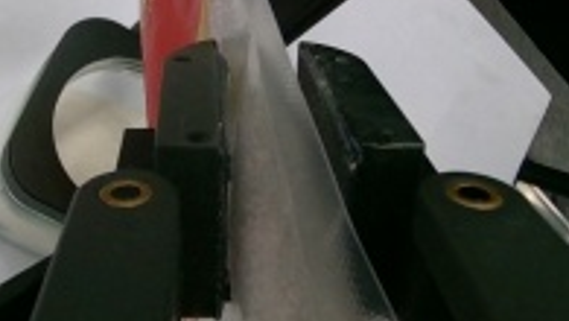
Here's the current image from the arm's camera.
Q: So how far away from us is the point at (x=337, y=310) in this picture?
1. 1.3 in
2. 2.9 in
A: 2
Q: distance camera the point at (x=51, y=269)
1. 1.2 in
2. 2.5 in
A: 2
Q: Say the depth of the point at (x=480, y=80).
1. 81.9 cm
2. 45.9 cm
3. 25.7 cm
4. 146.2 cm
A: 2
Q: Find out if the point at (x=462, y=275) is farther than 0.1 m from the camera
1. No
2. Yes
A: 1
